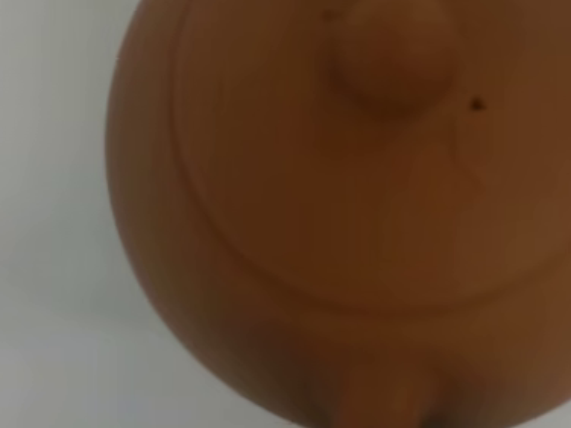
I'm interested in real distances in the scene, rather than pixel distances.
Determine the distance from point [2, 163] to point [14, 222]. Tell me briefly. -> roughly 1.4 cm
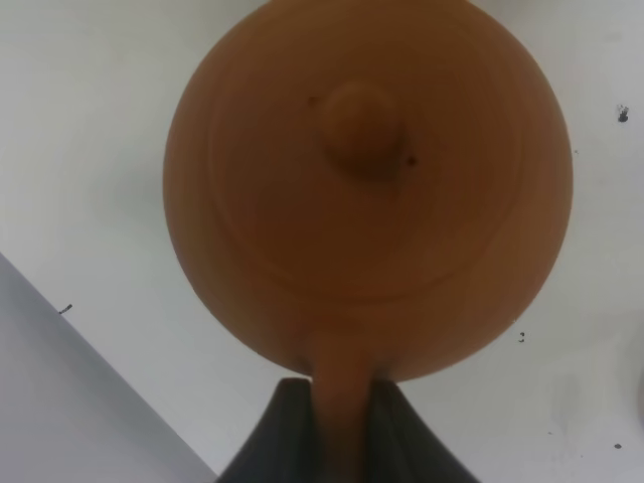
Determine the distance from point [593, 448] to point [454, 406]. Tell me briefly. -> roughly 6.3 cm
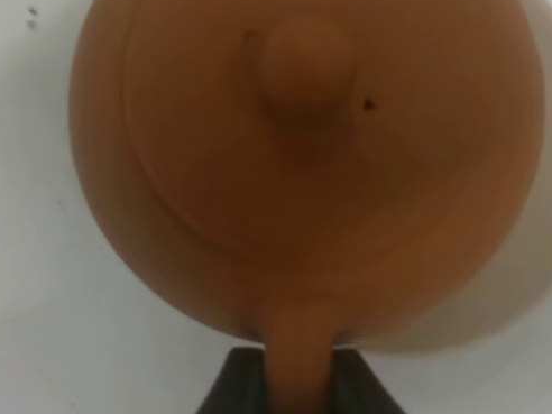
Determine the distance from point [505, 384] to point [3, 116]. Tell me briefly. -> roughly 15.6 cm
